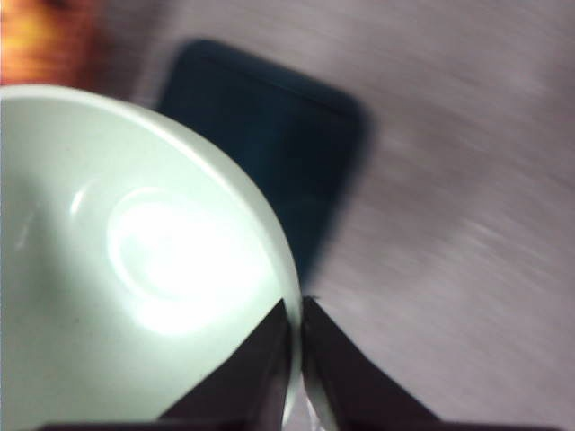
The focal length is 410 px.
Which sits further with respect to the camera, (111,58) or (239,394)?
(111,58)

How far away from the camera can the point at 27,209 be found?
0.151 metres

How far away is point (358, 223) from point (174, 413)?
21.9cm

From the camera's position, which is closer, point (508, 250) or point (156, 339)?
point (156, 339)

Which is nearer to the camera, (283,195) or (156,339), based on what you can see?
(156,339)

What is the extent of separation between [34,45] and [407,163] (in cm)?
25.8

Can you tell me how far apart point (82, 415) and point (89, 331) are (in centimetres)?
3.1

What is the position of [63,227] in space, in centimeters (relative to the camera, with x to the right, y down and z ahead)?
(-9.1, 0.5, 16.0)

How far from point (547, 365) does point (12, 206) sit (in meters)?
0.292

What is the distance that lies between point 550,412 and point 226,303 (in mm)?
222

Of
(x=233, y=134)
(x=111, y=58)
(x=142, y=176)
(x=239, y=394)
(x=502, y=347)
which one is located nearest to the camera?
(x=239, y=394)

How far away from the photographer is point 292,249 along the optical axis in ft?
0.920

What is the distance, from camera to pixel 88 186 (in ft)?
0.504

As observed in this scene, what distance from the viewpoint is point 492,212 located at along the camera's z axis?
0.260 m

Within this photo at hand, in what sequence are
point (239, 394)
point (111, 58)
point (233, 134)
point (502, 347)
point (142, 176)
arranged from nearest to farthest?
point (239, 394)
point (142, 176)
point (502, 347)
point (233, 134)
point (111, 58)

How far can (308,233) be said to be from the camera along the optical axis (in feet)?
0.914

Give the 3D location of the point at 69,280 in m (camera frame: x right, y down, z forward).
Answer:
(-0.091, 0.027, 0.165)

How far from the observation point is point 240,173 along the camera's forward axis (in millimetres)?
116

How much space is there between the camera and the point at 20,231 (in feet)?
0.501

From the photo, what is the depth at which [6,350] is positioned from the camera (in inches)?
5.85

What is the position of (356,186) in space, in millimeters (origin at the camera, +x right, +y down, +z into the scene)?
(42, -19, 278)

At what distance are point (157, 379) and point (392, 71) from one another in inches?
9.13

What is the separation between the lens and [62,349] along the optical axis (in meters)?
0.159
